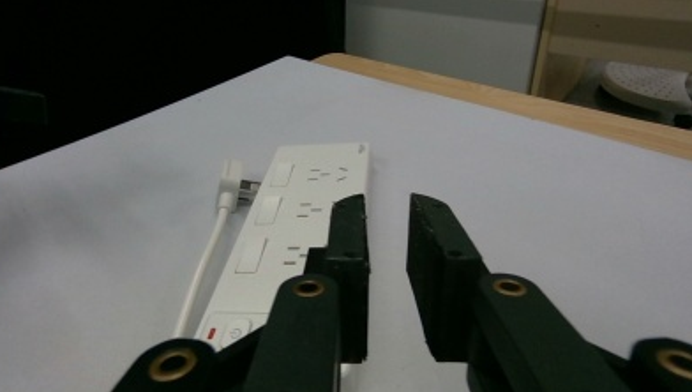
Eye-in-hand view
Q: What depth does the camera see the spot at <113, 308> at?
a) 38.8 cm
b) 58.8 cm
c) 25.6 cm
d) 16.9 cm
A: c
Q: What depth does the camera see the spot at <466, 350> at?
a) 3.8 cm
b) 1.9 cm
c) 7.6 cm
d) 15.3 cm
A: c
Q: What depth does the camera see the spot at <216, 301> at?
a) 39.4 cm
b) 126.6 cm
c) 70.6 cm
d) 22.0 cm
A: d
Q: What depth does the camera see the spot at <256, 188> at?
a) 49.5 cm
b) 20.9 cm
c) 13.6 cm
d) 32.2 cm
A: d
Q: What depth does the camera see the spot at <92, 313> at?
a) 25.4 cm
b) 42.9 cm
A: a
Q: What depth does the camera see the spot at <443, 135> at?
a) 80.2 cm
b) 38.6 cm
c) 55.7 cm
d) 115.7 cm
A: b
